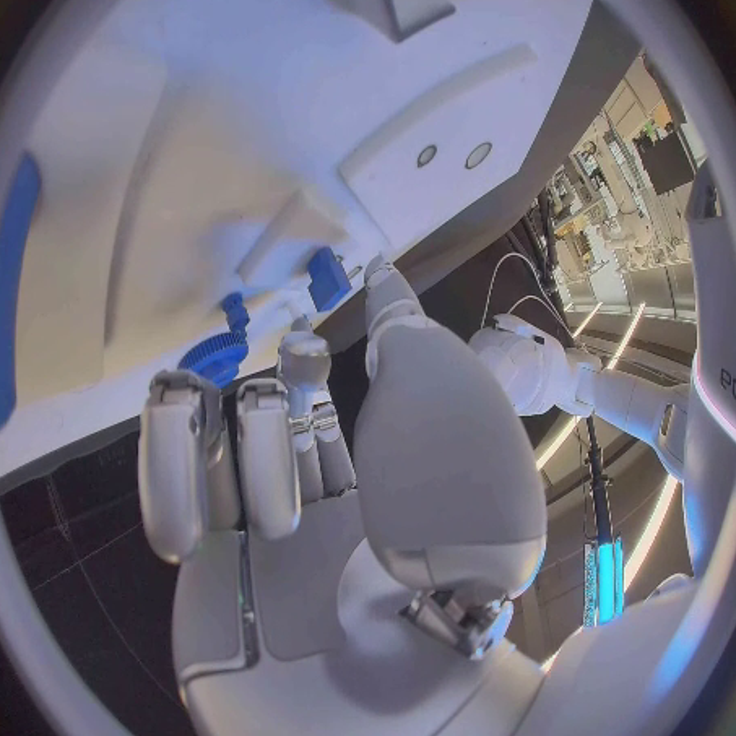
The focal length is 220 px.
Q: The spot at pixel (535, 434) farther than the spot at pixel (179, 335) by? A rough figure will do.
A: 41 in.
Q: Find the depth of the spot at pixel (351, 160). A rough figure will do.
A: 3 in.
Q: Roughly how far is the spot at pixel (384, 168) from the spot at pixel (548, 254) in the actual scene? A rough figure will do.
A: 28 in.
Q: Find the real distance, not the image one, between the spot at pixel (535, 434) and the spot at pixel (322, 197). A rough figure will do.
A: 62 in.
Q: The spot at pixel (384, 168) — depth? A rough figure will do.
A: 3 in.
